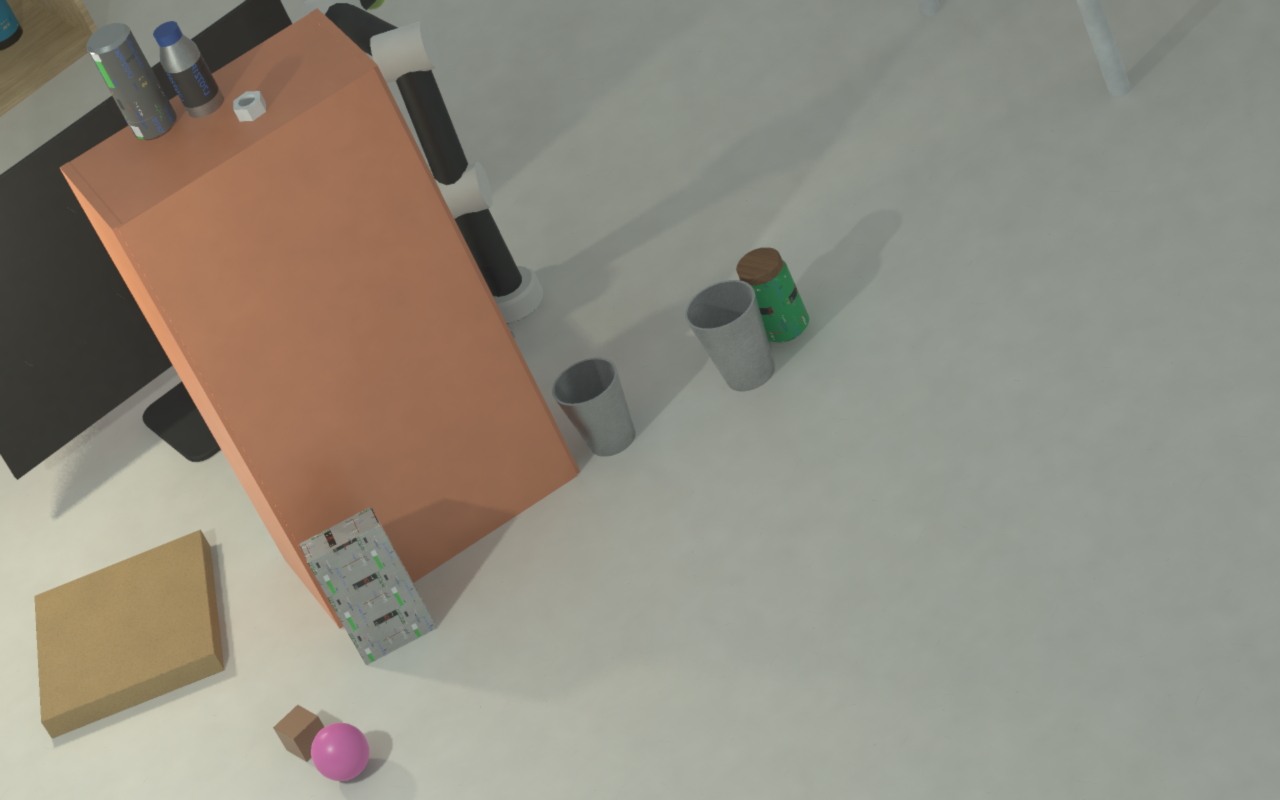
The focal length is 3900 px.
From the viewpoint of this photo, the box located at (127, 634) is 4.77 m away.
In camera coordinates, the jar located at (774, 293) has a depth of 4.73 m.
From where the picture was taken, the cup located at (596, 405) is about 4.68 m away.
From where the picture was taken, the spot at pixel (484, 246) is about 4.96 m away.
